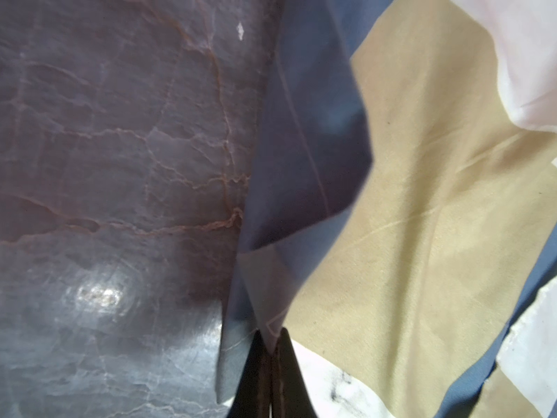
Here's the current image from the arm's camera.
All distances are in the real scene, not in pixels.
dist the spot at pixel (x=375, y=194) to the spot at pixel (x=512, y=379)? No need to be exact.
18cm.
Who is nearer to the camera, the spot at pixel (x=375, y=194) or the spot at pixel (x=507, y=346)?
The spot at pixel (x=375, y=194).
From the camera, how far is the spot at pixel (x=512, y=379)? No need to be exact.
17cm.
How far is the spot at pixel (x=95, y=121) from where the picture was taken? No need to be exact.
9cm.
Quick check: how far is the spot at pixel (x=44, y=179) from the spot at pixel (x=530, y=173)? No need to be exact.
23cm.
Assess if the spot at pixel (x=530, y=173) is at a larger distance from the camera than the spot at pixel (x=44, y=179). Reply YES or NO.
YES.
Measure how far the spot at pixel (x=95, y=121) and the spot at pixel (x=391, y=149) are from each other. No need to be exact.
12cm.
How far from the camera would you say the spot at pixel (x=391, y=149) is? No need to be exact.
11cm.
